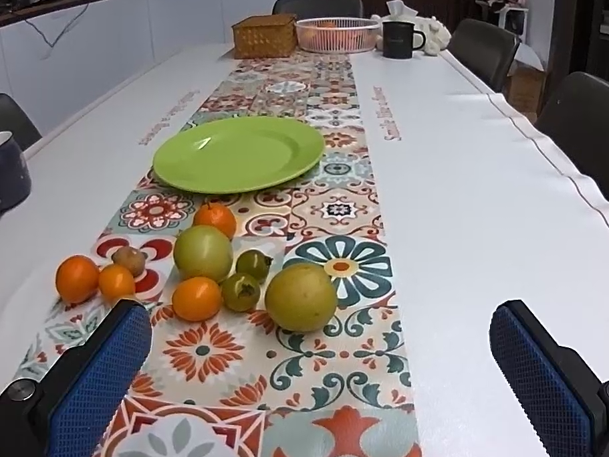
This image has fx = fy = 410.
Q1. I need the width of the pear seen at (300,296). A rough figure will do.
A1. The real-world width of the pear seen at (300,296) is close to 5 centimeters.

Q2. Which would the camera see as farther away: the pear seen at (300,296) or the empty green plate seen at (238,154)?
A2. Measured from the camera, the farther of the pear seen at (300,296) and the empty green plate seen at (238,154) is the empty green plate.

